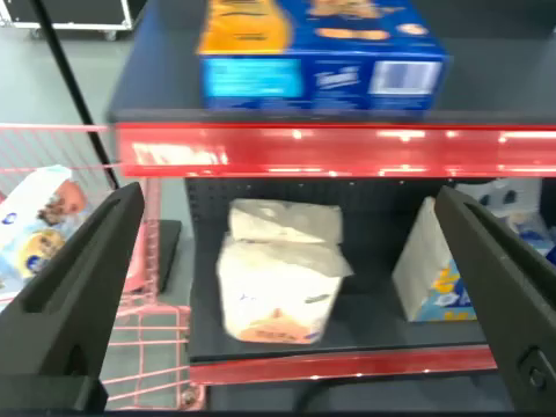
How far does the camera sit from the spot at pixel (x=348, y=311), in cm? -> 63.7 centimeters
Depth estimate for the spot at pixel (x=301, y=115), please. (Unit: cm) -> 27.1 centimeters
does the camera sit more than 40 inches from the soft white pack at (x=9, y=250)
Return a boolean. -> false
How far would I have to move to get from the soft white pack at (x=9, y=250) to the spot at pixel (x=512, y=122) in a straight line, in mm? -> 594 millimeters
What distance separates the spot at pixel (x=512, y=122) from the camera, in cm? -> 29.0 centimeters
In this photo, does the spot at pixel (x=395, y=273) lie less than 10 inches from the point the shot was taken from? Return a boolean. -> false
